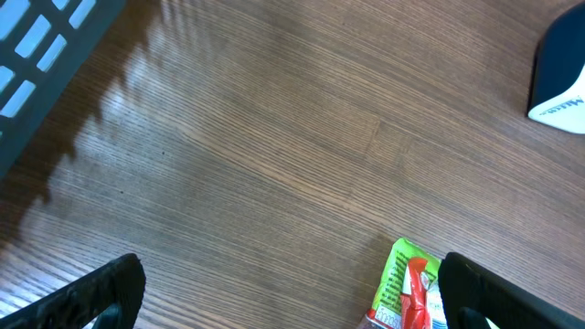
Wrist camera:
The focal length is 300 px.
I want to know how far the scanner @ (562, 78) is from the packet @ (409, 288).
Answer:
24.9 cm
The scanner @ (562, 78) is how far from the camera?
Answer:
28.2 cm
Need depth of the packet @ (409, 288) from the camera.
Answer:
25.1 cm
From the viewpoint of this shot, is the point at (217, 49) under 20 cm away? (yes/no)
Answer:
no
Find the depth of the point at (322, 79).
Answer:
28.4 cm
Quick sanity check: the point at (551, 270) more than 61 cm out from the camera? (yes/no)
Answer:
no
